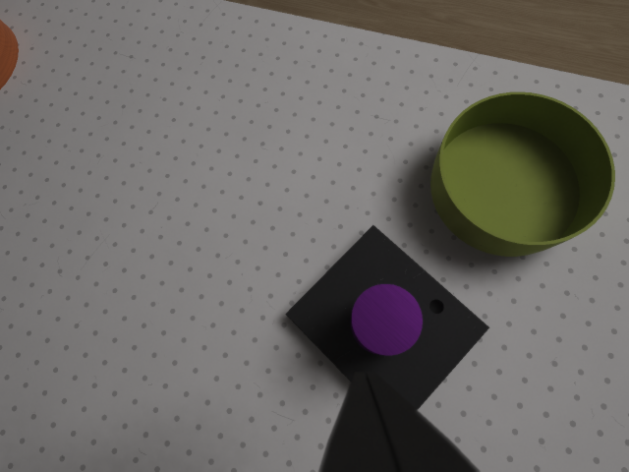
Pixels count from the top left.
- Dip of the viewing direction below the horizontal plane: 73°
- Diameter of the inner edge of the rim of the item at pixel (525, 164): 8.9 cm
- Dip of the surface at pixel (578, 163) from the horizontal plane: 85°
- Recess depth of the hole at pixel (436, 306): 0.5 cm
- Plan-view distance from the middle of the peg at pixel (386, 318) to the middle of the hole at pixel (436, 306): 3.3 cm
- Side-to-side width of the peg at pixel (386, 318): 3.3 cm
